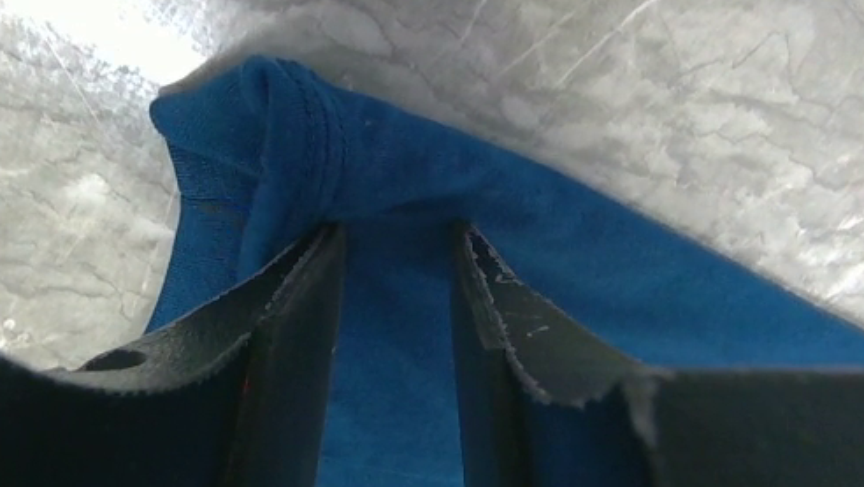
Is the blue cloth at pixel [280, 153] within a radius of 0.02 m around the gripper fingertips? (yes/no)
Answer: no
